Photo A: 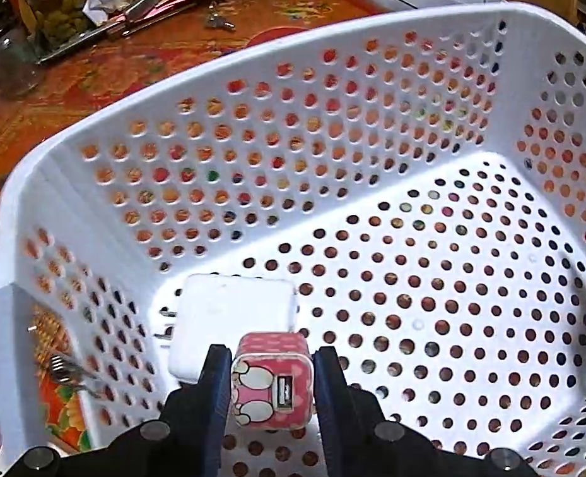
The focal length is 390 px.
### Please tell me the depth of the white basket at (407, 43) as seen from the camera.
About 0.191 m.

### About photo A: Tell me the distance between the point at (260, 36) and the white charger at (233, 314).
About 0.381 m.

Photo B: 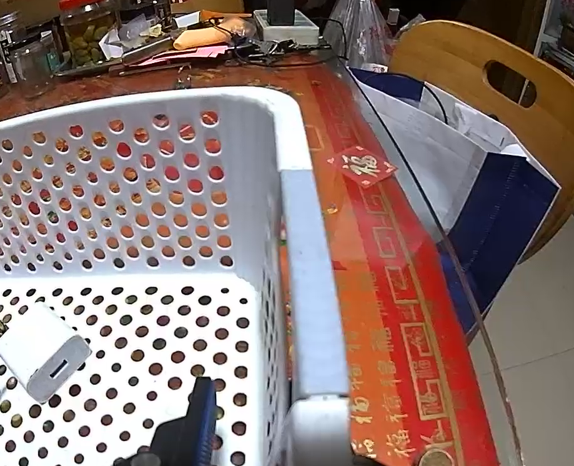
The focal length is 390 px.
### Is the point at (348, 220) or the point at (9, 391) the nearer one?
The point at (9, 391).

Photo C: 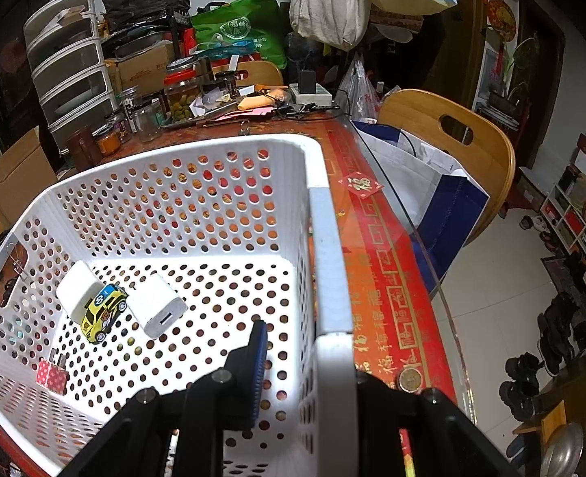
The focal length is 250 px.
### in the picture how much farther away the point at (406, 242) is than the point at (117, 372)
About 0.116 m.

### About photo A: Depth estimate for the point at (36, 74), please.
About 0.453 m.

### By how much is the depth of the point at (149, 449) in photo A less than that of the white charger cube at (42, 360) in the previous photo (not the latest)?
0.084 m.

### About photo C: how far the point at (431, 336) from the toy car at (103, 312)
About 0.292 m.

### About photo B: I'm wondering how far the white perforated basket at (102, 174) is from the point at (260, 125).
About 0.071 m.

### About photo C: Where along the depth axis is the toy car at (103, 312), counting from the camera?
About 0.161 m.

